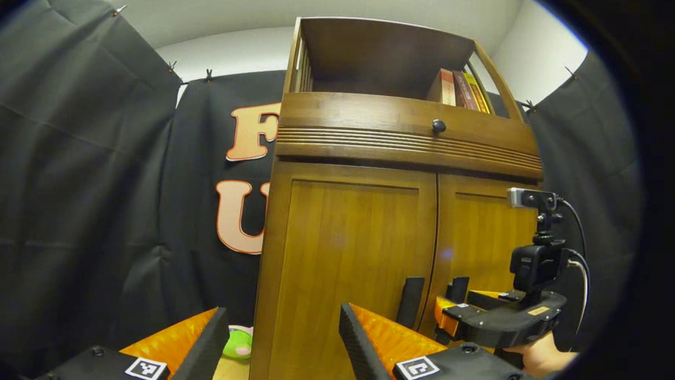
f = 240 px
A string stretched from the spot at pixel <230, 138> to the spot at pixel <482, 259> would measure 102 cm.
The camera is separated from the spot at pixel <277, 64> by 112 cm.
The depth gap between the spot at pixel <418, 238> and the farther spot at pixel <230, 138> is 56 cm.
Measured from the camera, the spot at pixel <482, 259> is 39 cm away.
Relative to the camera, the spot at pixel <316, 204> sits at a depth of 38 cm.
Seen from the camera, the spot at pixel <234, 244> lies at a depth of 83 cm.
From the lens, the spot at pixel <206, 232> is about 88 cm away.
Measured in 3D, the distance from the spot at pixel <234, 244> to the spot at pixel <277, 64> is 108 cm.
